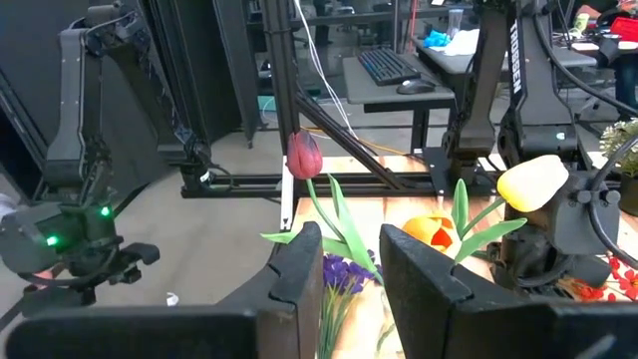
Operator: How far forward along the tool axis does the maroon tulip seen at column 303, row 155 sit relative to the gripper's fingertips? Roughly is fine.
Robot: roughly 19 centimeters
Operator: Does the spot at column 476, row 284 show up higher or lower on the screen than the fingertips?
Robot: lower
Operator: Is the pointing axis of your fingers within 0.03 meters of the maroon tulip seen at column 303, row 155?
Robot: no
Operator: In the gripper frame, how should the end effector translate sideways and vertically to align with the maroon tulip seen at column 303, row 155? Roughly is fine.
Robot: left by 3 centimeters, down by 3 centimeters
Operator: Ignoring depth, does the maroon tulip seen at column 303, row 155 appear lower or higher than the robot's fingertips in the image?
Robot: higher
